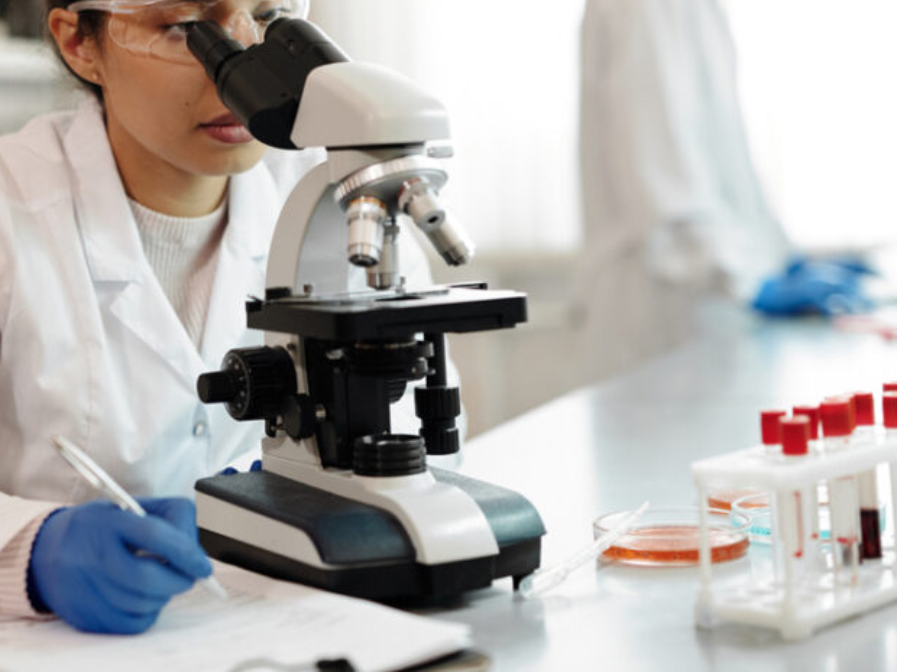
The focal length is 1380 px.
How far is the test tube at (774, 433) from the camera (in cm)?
90.3
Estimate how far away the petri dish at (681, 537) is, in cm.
106.7
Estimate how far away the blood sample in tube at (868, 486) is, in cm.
94.4
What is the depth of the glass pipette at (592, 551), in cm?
101.8
